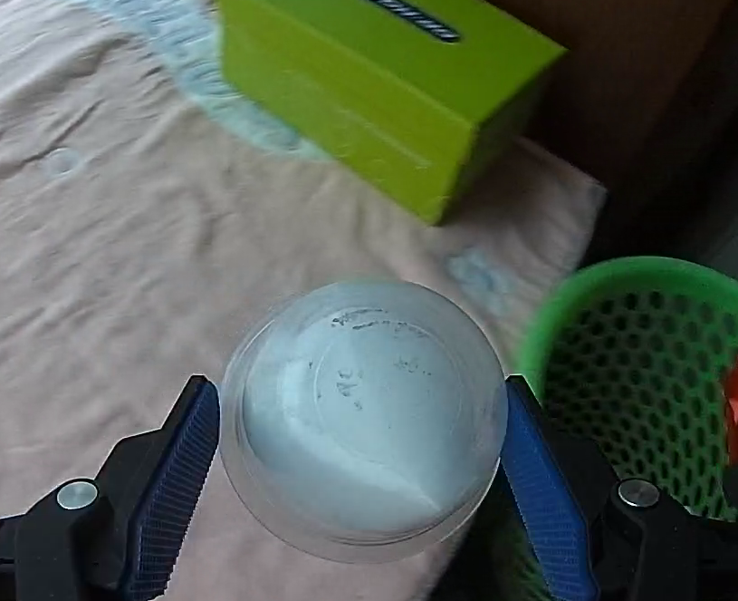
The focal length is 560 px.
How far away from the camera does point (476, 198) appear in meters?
0.38

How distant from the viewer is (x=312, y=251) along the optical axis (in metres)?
0.32

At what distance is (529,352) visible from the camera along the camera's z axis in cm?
28.4

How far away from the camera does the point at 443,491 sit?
0.10 metres

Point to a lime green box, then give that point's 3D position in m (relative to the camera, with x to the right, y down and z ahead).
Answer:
(380,74), at (0.007, -0.126, 0.295)

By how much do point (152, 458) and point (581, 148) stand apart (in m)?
0.42

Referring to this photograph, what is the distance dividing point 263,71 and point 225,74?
4.9 centimetres

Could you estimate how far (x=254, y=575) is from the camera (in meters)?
0.21

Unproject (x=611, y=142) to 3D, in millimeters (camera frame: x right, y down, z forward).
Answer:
(196, -122, 404)

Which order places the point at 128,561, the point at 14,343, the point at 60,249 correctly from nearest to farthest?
the point at 128,561
the point at 14,343
the point at 60,249

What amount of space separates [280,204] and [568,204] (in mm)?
212

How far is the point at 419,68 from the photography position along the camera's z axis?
299mm

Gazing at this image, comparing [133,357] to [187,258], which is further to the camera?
[187,258]

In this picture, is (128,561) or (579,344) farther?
(579,344)

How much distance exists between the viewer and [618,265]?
1.113 feet

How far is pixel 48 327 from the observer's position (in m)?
0.25

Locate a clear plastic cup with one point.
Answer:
(361, 418)

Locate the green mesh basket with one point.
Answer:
[616, 327]

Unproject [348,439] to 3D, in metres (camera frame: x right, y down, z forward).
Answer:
(-0.003, 0.024, 0.094)
